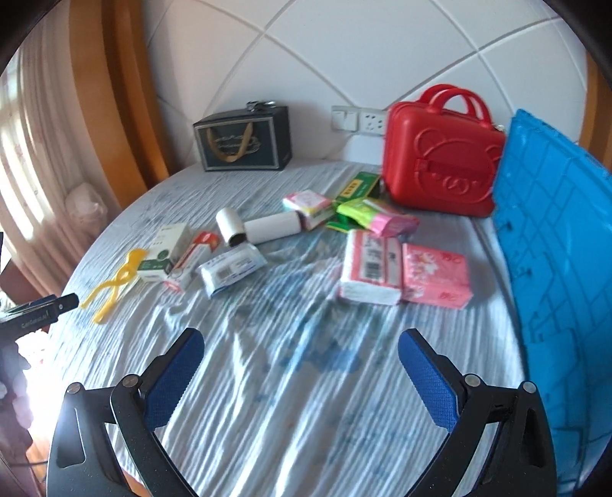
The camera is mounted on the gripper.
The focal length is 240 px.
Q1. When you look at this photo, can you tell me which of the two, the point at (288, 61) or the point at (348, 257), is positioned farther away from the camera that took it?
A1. The point at (288, 61)

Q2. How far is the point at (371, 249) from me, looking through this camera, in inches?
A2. 14in

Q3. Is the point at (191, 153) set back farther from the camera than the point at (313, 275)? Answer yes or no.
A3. Yes

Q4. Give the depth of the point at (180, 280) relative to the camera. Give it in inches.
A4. 15in

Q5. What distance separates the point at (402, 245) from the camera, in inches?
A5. 14in

